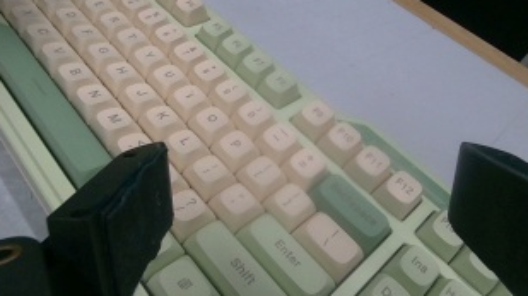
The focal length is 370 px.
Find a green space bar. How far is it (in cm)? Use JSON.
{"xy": [74, 146], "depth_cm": 15.6}
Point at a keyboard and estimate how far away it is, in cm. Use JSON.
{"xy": [315, 264], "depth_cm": 14.5}
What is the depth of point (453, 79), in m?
0.331
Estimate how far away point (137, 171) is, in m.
0.080
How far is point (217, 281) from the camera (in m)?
0.135
